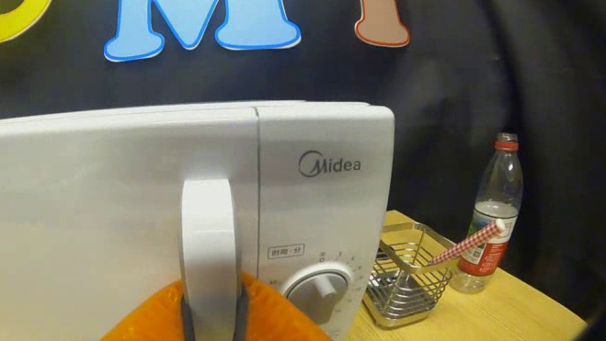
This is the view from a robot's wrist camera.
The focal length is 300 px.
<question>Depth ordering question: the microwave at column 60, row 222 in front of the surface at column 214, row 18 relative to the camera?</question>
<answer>yes</answer>
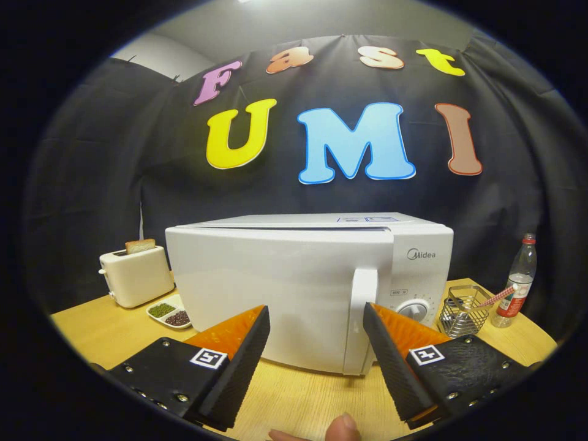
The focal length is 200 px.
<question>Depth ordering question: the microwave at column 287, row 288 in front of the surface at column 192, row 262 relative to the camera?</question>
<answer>yes</answer>
